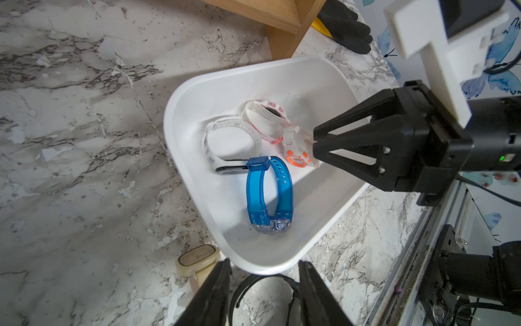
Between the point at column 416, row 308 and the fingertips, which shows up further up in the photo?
the fingertips
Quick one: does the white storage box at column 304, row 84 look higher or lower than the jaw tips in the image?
higher
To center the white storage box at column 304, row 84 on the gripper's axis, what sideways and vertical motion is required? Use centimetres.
6.0cm right and 6.8cm up
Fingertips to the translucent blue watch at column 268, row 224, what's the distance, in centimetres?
7.9cm
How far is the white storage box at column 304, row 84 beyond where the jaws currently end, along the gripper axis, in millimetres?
219mm
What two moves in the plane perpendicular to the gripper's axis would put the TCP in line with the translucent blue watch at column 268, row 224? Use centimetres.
0.6cm right and 3.7cm down
